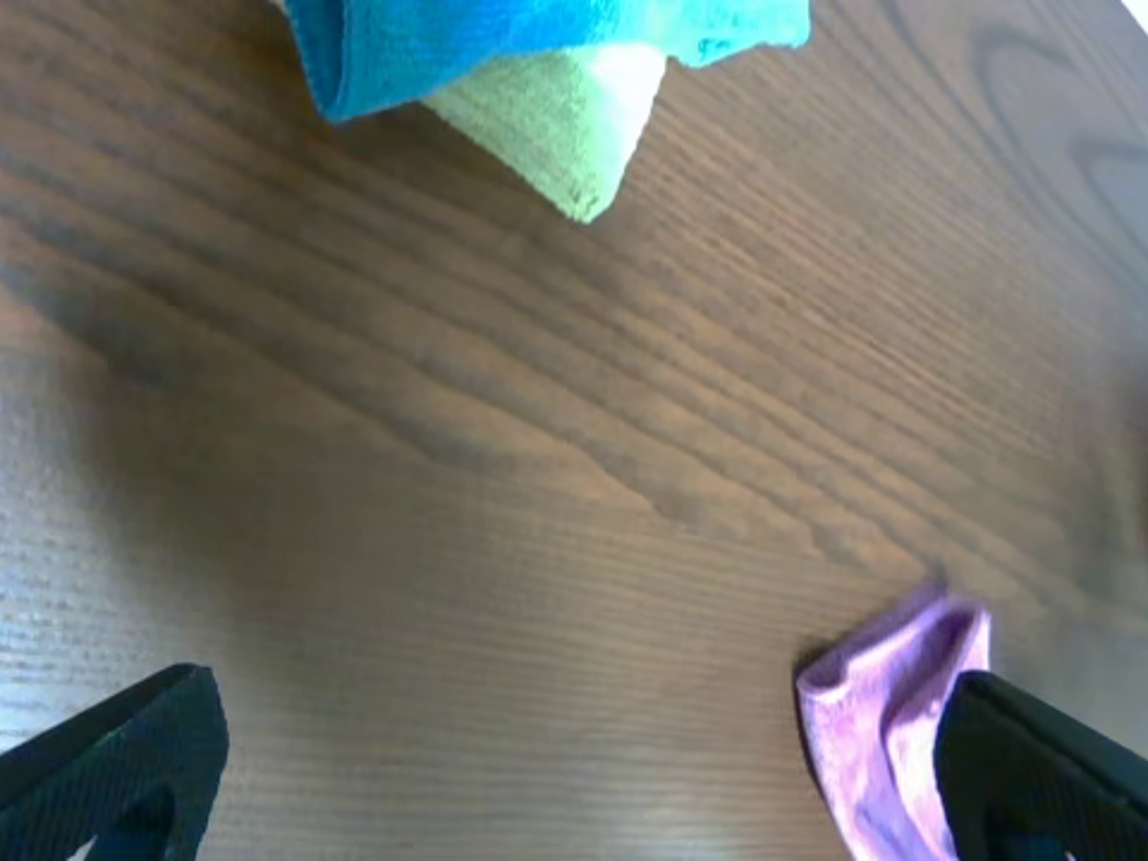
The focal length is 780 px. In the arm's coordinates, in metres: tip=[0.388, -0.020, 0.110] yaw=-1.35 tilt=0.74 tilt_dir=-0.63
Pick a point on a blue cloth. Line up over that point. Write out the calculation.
Blue cloth: pixel (388, 49)
Where the gripper would land: (294, 566)
Error right in the picture ≈ -0.001 m
Error up in the picture ≈ 0.105 m
Picture right, in the arm's axes = (cos(yaw), sin(yaw)) = (cos(-1.35), sin(-1.35)) = (0.219, -0.976)
Picture up, in the arm's axes = (-sin(yaw), cos(yaw)) = (0.976, 0.219)
Move = error right × picture right + error up × picture up = -0.001 × (0.219, -0.976) + 0.105 × (0.976, 0.219) = (0.102, 0.024) m
New position = tip + move = (0.388, -0.020) + (0.102, 0.024) = (0.490, 0.004) m
Distance to move = √(0.102² + 0.024²) = 0.105 m
Lined up before moving (within 0.02 m)? 0.105 ≥ 0.02, so no
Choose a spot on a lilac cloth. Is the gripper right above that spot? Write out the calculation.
Lilac cloth: pixel (878, 685)
Where the gripper would land: (294, 566)
Error right in the picture ≈ 0.237 m
Error up in the picture ≈ -0.070 m
Picture right, in the arm's axes = (cos(yaw), sin(yaw)) = (cos(-1.35), sin(-1.35)) = (0.219, -0.976)
Picture up, in the arm's axes = (-sin(yaw), cos(yaw)) = (0.976, 0.219)
Move = error right × picture right + error up × picture up = 0.237 × (0.219, -0.976) + (-0.070) × (0.976, 0.219) = (-0.016, -0.247) m
New position = tip + move = (0.388, -0.020) + (-0.016, -0.247) = (0.372, -0.267) m
Distance to move = √((-0.016)² + (-0.247)²) = 0.248 m
Lined up (within 0.02 m)? 0.248 ≥ 0.02, so no
